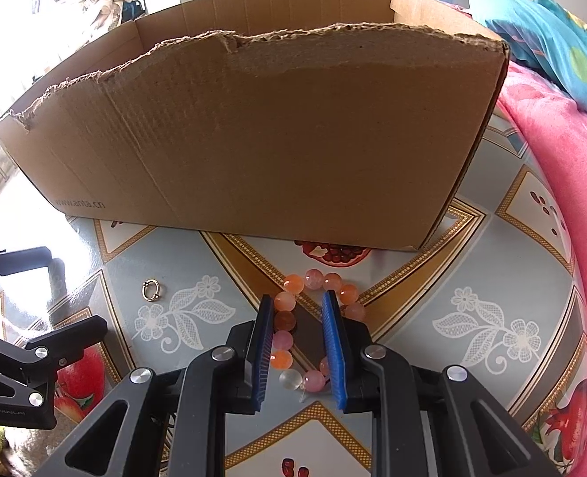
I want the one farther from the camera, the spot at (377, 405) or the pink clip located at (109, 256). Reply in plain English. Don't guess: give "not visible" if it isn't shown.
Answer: not visible
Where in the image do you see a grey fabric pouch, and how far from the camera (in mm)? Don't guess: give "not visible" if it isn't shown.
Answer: not visible
